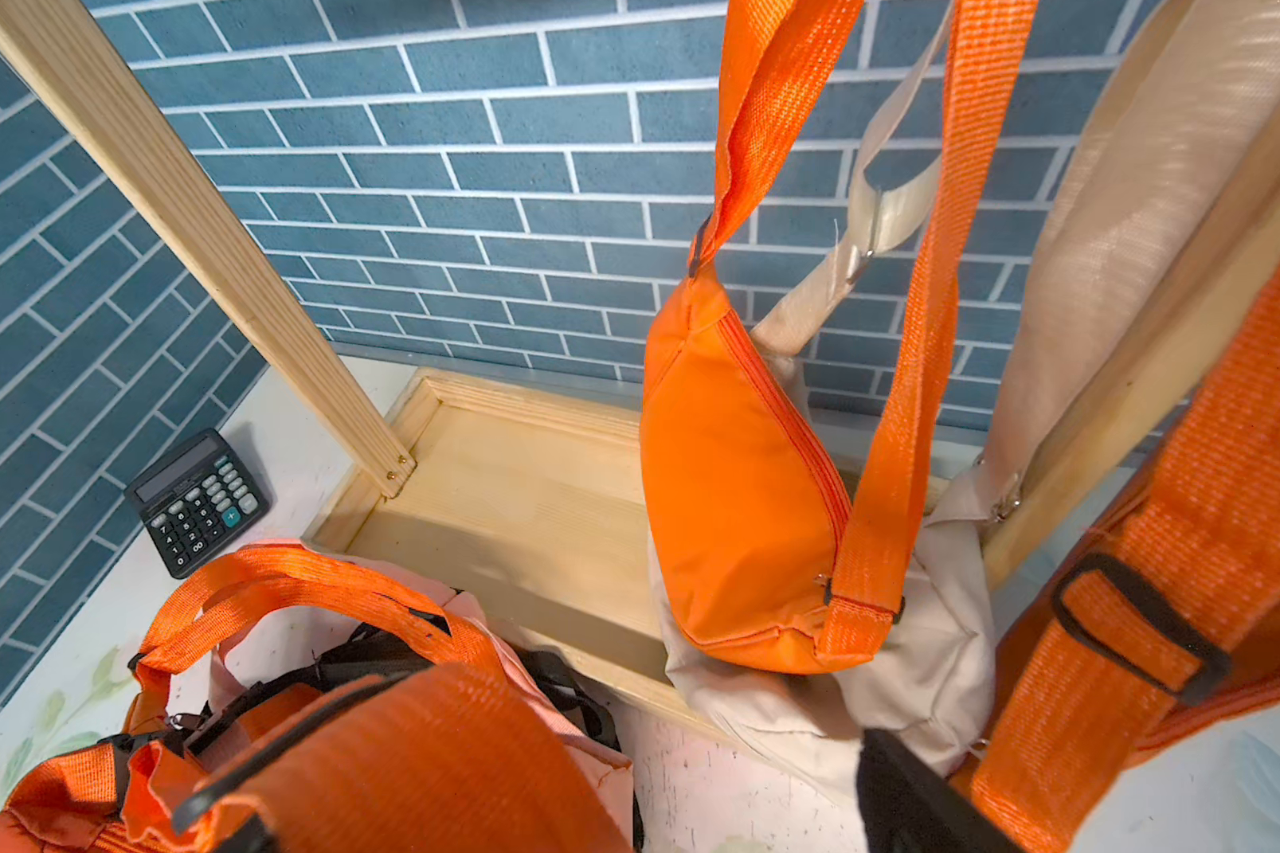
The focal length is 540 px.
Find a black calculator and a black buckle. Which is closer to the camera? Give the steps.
Black calculator: at (195, 497), depth ≈ 62.8 cm
Black buckle: at (1124, 577), depth ≈ 12.5 cm
Depths: 12.5 < 62.8
Closer to the camera: black buckle
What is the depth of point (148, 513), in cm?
62.4
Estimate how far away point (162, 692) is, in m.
0.404
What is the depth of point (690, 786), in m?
0.404
